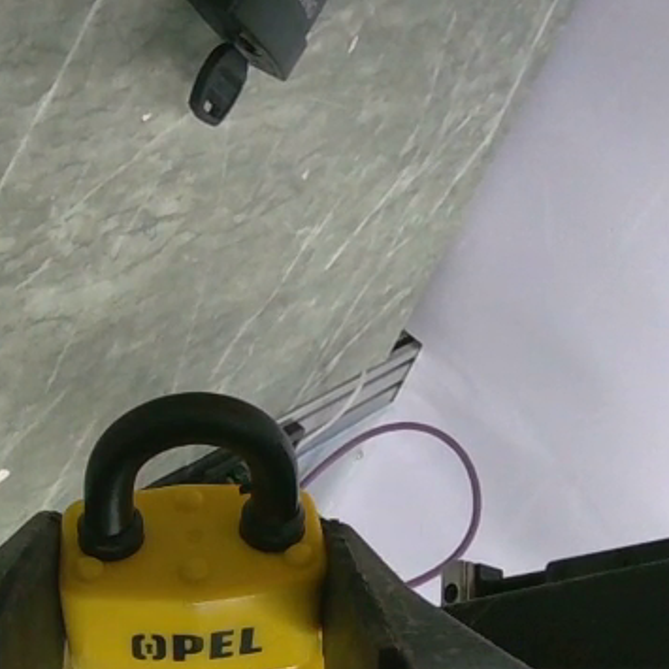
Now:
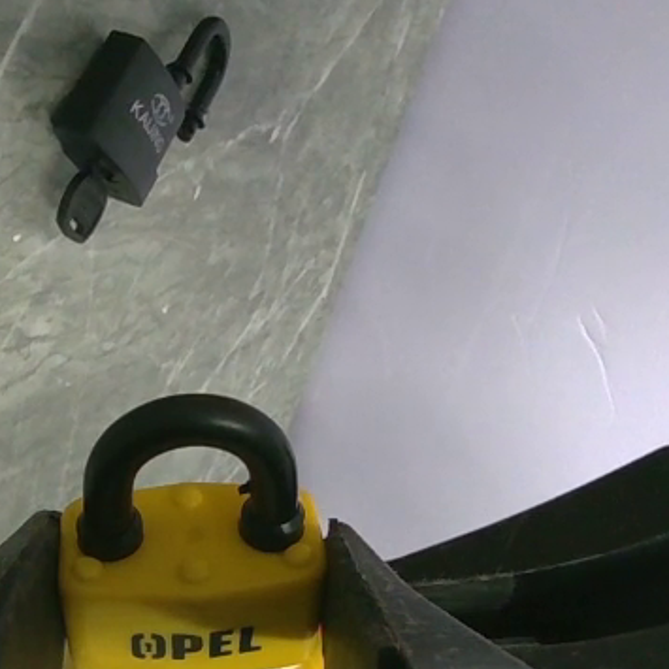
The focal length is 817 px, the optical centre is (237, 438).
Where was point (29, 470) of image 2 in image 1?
[151, 343]
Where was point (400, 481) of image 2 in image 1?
[541, 349]
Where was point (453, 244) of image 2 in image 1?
[650, 87]
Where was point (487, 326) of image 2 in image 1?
out of view
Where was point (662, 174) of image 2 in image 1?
out of view
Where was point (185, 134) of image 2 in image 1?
out of view
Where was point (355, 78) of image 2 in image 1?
out of view
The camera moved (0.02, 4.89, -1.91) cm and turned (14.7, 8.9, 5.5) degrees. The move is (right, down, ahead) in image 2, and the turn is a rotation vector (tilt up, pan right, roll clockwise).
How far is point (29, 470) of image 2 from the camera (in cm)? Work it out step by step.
Same point in image 1: (151, 343)
Lens distortion: small
With the camera's turn undone = (151, 343) rotated by (-14.7, -8.9, -5.5) degrees = (19, 570)
Parallax in y = 570 - 470 = 100 px
Pixels from centre = 570 - 438 = 132 px
Depth = (focal length * move down - pixels from centre * move ahead) / parallax = (817 * 4.89 - 132 * (-1.91)) / 100 = (3995.13 - (-252.12)) / 100 = 4247.25 / 100 = 42.5 cm
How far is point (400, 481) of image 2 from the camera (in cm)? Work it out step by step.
Same point in image 1: (541, 349)
Lens distortion: small
With the camera's turn undone = (541, 349) rotated by (-14.7, -8.9, -5.5) degrees = (404, 537)
Parallax in y = 537 - 481 = 56 px
Pixels from centre = 537 - 438 = 99 px
Depth = (focal length * move down - pixels from centre * move ahead) / parallax = (817 * 4.89 - 99 * (-1.91)) / 56 = (3995.13 - (-189.09)) / 56 = 4184.22 / 56 = 74.7 cm
